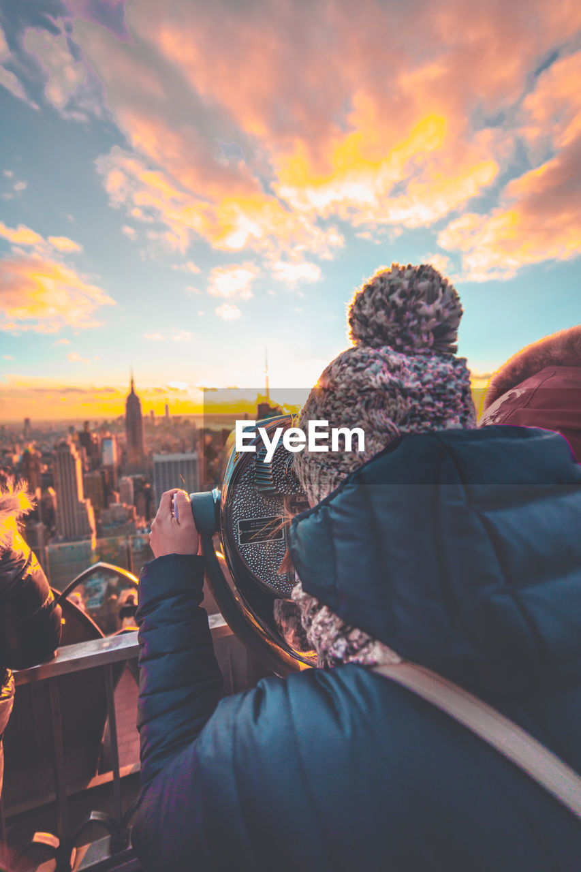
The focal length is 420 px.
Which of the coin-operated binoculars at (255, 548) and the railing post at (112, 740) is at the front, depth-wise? coin-operated binoculars
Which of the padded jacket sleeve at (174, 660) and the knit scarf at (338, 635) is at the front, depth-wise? knit scarf
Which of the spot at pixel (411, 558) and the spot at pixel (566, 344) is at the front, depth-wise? spot at pixel (411, 558)
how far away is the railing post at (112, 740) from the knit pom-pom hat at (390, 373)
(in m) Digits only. 1.160
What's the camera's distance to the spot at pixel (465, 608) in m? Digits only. 0.434
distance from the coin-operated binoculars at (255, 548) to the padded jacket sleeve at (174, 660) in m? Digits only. 0.217
